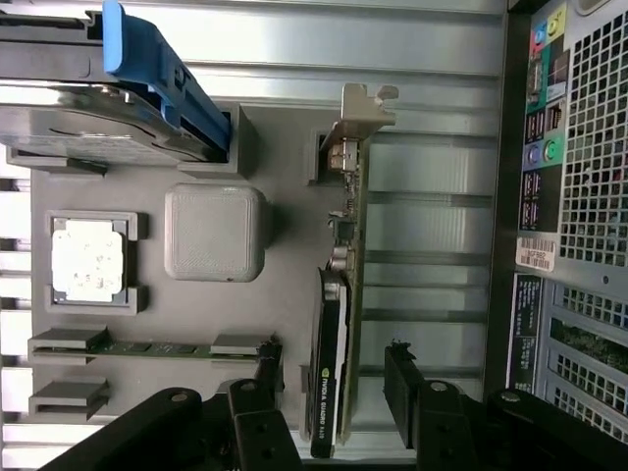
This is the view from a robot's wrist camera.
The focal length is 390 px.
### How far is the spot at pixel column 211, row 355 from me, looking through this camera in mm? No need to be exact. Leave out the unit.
236

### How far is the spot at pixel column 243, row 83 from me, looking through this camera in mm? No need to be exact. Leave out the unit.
251

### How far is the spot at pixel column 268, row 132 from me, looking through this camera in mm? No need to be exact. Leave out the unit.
248

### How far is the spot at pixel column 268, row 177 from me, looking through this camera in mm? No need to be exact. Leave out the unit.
250

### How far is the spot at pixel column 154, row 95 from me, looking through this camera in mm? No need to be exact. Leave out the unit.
115

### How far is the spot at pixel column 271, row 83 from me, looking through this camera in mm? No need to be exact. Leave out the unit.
252

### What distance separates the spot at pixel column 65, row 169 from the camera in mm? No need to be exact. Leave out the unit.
220

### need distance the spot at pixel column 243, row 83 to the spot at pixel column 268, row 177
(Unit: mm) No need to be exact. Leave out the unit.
63

